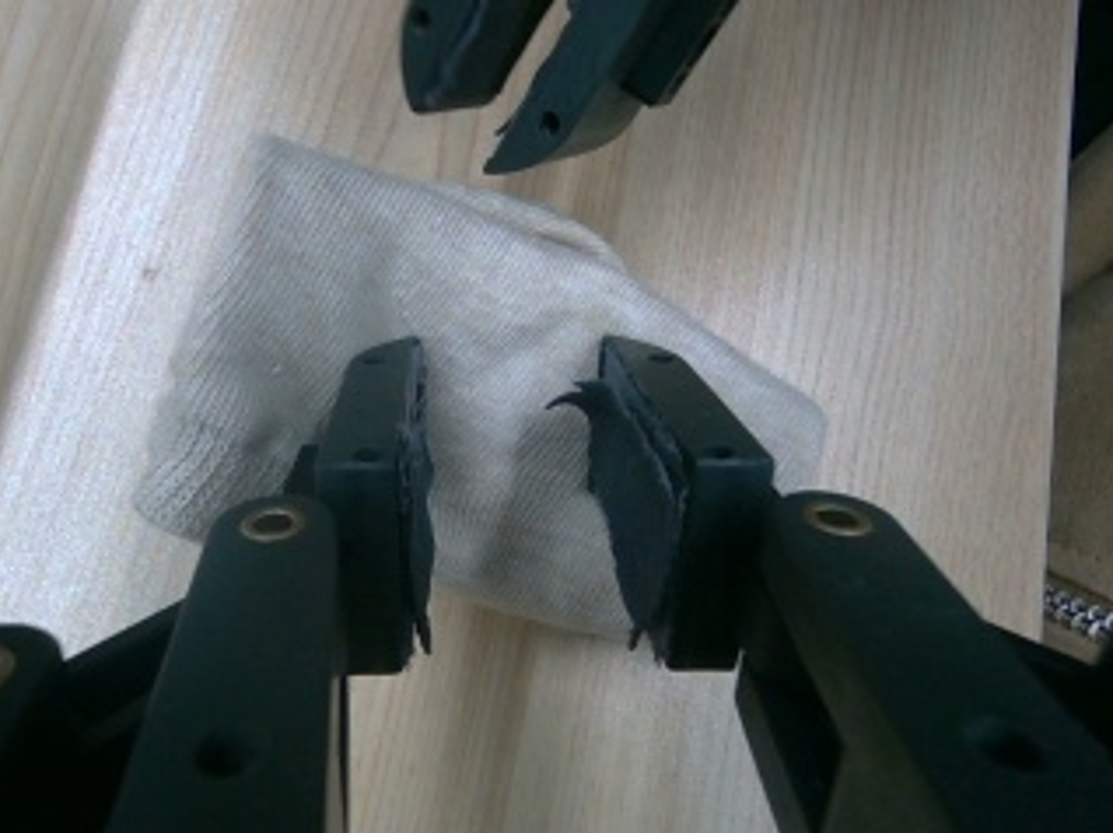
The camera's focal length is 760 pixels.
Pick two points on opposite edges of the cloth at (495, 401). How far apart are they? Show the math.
Real size ≈ 5.0 cm
Edge pixels: (450, 585), (542, 212)
Size in pixels = √((542 - 450)² + (585 - 212)²) = 384 px
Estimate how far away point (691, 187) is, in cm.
13.7
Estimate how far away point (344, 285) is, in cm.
8.7
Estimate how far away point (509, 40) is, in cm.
10.5
